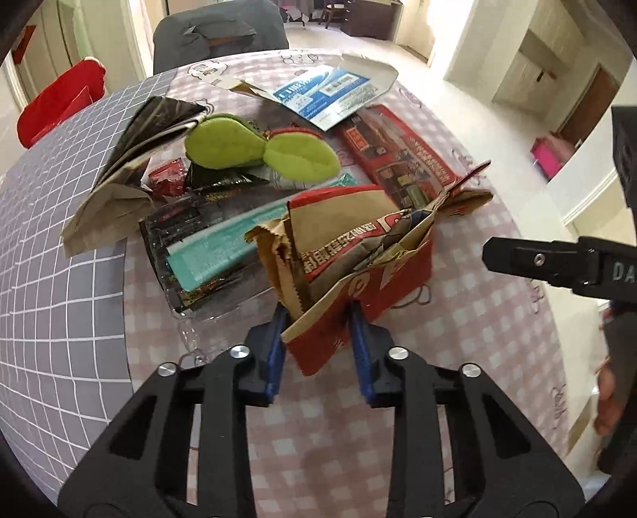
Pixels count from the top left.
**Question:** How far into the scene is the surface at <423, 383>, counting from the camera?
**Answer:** 6cm.

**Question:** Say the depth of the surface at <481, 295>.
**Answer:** 17cm.

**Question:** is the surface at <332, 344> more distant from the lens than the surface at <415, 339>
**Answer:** No.

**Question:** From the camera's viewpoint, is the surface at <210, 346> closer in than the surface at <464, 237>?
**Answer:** Yes.

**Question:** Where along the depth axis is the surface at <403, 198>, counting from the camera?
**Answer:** 19cm.

